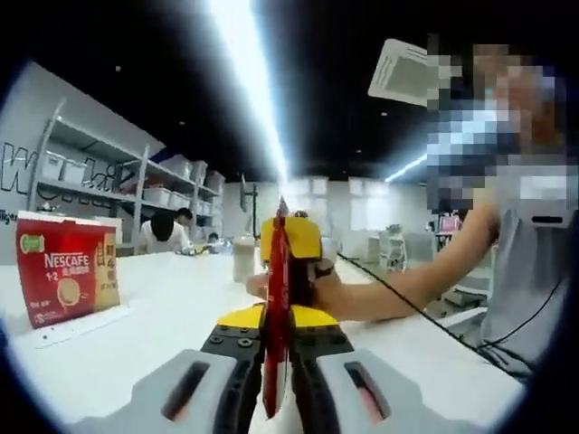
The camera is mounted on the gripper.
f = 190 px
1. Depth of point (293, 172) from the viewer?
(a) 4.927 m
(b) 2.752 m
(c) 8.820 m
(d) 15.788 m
(a) 4.927 m
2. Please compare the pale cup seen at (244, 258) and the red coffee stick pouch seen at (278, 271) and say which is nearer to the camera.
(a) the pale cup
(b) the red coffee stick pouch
(b) the red coffee stick pouch
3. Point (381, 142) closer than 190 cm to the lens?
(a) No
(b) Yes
(a) No
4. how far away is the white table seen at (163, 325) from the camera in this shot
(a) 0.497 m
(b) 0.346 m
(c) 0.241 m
(c) 0.241 m
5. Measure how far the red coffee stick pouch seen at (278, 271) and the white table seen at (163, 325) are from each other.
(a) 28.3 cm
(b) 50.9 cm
(a) 28.3 cm
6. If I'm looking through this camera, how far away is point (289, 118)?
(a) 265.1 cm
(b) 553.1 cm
(a) 265.1 cm
